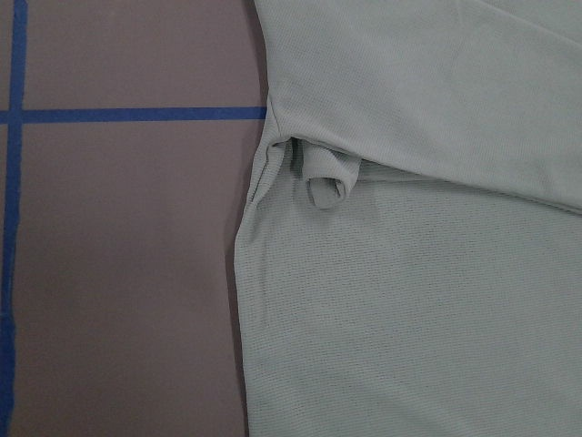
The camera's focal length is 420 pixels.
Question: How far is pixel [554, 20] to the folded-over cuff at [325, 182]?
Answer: 26.0 cm

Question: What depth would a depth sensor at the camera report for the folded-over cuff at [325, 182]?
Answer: 30.8 cm

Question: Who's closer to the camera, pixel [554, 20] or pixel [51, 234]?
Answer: pixel [51, 234]

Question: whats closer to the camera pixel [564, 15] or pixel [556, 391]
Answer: pixel [556, 391]

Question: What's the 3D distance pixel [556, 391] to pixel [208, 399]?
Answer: 25.2 cm

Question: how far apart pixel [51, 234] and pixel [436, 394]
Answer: 28.8 cm

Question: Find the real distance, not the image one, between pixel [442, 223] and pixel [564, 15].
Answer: 22.7 cm

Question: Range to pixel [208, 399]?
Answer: 28.1 cm

